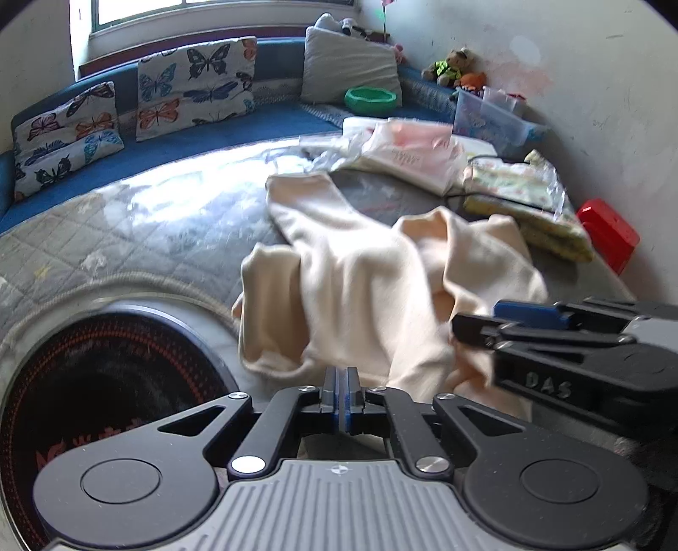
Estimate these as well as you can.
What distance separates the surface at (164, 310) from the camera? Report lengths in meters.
0.220 metres
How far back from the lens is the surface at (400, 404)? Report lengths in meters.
0.092 metres
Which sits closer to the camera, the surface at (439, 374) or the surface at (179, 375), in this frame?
the surface at (439, 374)
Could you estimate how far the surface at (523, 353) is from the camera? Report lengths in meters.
0.108 metres
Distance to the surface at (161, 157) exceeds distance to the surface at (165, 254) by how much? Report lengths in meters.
0.743 metres
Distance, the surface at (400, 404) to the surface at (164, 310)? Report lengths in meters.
0.203 metres
